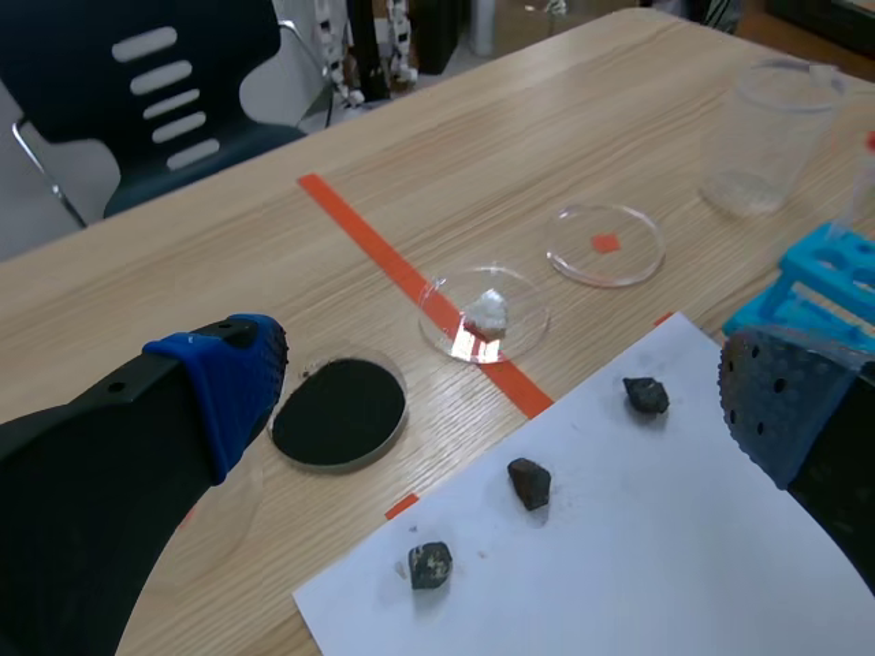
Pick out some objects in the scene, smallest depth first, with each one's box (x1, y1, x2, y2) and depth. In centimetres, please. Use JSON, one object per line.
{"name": "dark rock", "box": [409, 543, 453, 590], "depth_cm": 25.4}
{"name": "dark rock", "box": [507, 458, 551, 511], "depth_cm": 28.1}
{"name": "white paper sheet", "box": [295, 314, 875, 656], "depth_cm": 28.5}
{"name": "clear petri dish", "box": [145, 444, 262, 593], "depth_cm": 29.5}
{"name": "blue test tube rack", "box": [723, 224, 875, 351], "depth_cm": 30.0}
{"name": "dark rock", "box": [623, 377, 670, 414], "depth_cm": 31.3}
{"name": "petri dish with black powder", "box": [268, 347, 406, 473], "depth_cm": 33.2}
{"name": "orange tape strip", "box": [298, 174, 552, 418], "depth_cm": 34.6}
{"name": "clear plastic beaker", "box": [700, 59, 846, 216], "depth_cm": 37.6}
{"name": "clear petri dish", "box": [420, 265, 550, 365], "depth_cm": 38.9}
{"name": "clear petri dish", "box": [547, 204, 664, 287], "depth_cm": 42.0}
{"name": "orange tape strip", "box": [591, 232, 621, 254], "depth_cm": 42.0}
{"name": "dark chair", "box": [0, 0, 332, 227], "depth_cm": 93.1}

